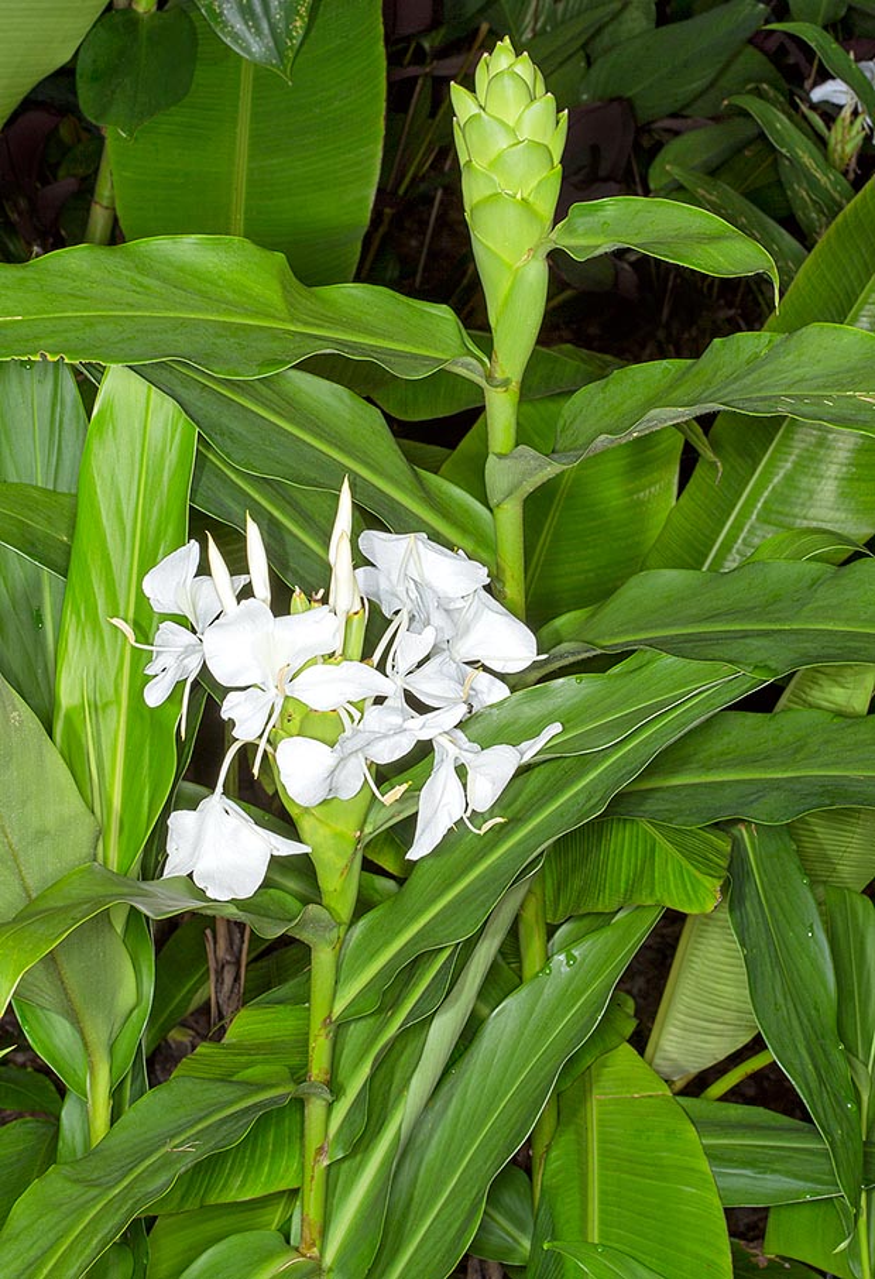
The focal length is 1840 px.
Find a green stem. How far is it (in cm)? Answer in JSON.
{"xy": [318, 1100], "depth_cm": 85.7}
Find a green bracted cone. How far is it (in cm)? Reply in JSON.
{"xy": [510, 194], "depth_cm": 81.4}
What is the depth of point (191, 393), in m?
0.897
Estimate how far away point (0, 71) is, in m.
1.120
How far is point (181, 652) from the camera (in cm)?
77.9
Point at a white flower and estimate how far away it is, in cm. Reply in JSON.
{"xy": [171, 634], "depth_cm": 76.9}
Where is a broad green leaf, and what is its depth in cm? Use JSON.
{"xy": [113, 589], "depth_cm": 89.1}
